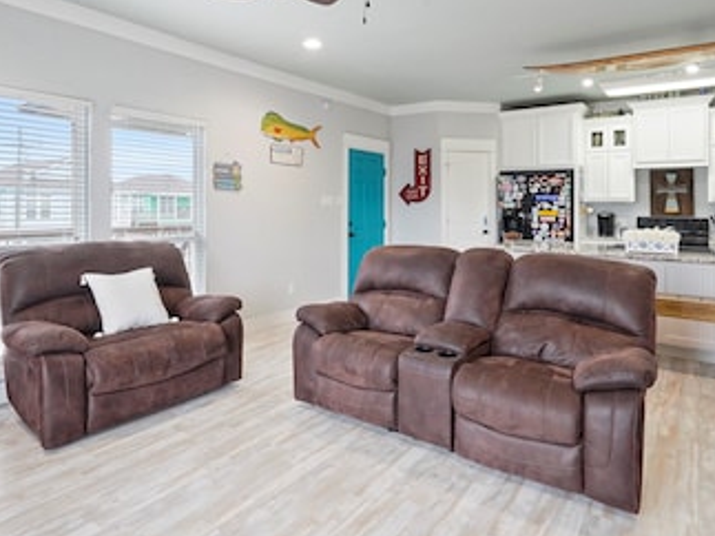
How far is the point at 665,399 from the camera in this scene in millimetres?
3472

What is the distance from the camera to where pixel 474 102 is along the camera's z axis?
6416 millimetres

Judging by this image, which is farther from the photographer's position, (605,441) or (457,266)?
(457,266)

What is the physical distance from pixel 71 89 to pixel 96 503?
8.96 feet

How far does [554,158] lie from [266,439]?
16.1ft

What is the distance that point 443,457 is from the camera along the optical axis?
8.97ft

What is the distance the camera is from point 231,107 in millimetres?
4603

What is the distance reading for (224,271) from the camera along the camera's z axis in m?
4.70

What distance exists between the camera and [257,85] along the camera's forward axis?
485 centimetres

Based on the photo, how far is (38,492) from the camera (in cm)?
233

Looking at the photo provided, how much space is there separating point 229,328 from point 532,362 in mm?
1950

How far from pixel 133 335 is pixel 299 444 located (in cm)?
121

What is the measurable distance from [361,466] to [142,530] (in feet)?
3.36

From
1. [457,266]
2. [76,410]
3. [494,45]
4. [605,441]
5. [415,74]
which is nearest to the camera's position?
[605,441]

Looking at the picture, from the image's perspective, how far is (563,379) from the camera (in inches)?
95.7

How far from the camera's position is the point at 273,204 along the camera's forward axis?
5.18 m

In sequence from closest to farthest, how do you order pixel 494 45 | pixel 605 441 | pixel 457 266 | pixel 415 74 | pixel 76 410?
pixel 605 441, pixel 76 410, pixel 457 266, pixel 494 45, pixel 415 74

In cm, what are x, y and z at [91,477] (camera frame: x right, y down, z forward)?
(-126, 96, 246)

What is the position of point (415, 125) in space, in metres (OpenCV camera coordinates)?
(0.76, -2.00, 6.66)

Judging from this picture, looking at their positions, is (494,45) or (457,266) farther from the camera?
(494,45)

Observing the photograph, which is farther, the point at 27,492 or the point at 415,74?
the point at 415,74

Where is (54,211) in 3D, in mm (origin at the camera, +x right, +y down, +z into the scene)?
(-2166, -427, 3476)

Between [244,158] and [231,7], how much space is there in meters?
1.66
